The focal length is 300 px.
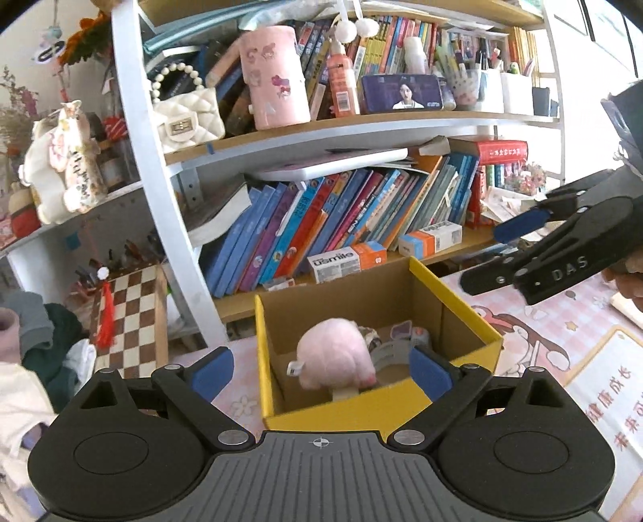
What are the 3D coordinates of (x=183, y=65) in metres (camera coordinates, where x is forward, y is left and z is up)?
(0.338, 0.211, 0.324)

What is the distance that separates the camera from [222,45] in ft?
1.16

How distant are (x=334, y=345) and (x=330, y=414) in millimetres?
74

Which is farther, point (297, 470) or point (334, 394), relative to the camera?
point (334, 394)

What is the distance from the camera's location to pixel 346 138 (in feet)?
2.17

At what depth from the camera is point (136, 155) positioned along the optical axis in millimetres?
344

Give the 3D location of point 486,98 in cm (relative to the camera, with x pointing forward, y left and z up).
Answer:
(45.0, -32.4, 35.1)

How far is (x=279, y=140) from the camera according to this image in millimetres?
512

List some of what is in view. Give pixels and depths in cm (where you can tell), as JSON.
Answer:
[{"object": "crowded bookshelf", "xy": [361, 225], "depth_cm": 59.2}, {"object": "pink plush toy", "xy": [335, 356], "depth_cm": 28.9}, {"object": "yellow-rimmed cardboard box", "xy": [458, 296]}]

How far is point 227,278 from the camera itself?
562 mm

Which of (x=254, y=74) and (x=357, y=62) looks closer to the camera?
(x=254, y=74)

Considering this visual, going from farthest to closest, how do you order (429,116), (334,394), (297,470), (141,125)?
(429,116), (141,125), (334,394), (297,470)

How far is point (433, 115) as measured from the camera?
1.523ft

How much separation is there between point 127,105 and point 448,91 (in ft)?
1.82

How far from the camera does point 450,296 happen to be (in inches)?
13.43

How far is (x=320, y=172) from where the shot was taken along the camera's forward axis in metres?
0.40

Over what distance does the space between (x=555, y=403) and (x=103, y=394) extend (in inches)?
5.50

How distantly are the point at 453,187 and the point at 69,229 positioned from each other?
0.98 m
